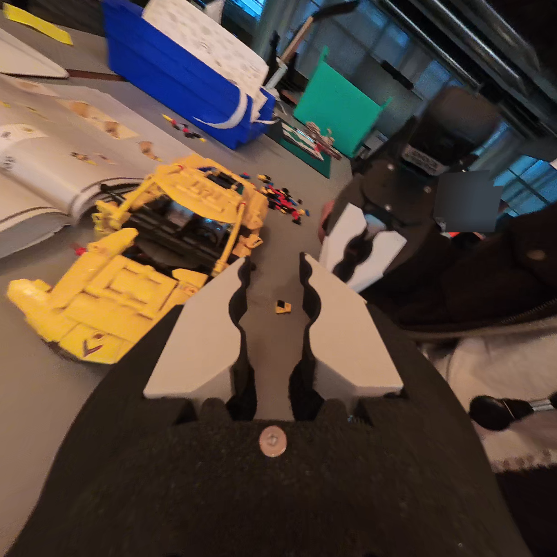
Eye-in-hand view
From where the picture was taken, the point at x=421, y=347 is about 36.6 cm away.
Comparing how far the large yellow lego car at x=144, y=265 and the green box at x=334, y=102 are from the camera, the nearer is the large yellow lego car.
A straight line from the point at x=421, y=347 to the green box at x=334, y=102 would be 127.5 cm long.
